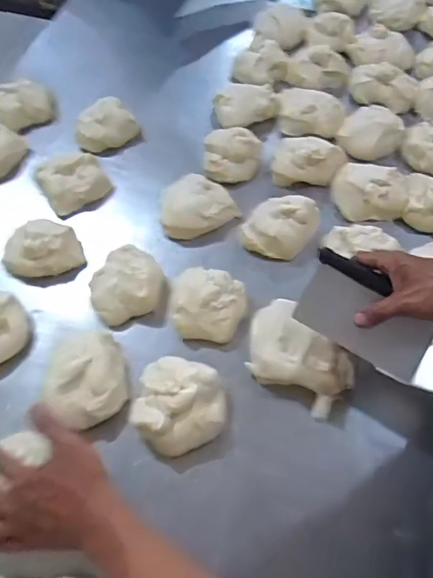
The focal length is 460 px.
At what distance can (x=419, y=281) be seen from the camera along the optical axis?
47.0cm

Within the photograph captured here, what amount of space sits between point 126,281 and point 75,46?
2.293 feet

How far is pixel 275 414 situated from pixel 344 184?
36.0cm

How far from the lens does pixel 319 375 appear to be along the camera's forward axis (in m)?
0.572

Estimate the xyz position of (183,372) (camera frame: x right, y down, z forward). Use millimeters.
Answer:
(-40, 101, 574)

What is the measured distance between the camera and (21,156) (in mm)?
809

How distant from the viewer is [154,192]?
804 millimetres

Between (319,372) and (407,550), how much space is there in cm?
20.9

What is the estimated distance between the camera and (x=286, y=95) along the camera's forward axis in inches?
32.83

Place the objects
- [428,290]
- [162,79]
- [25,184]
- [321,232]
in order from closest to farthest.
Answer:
[428,290] → [321,232] → [25,184] → [162,79]

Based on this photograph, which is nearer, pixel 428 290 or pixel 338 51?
pixel 428 290

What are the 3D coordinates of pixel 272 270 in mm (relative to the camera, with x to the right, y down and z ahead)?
(85, -28, 693)

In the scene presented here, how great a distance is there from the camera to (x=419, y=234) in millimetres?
701

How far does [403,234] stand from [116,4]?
88.0cm

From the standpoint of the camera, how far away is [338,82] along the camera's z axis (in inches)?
33.43

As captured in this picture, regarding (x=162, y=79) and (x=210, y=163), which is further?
(x=162, y=79)

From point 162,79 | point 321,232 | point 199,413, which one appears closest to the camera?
point 199,413

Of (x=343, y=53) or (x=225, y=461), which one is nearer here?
(x=225, y=461)

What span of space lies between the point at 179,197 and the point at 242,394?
30.6 cm

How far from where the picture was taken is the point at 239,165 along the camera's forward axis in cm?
74.8

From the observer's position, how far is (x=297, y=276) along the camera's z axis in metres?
0.690

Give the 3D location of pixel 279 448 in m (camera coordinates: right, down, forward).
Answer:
(0.077, 0.195, 0.584)

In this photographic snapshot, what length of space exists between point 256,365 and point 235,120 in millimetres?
450
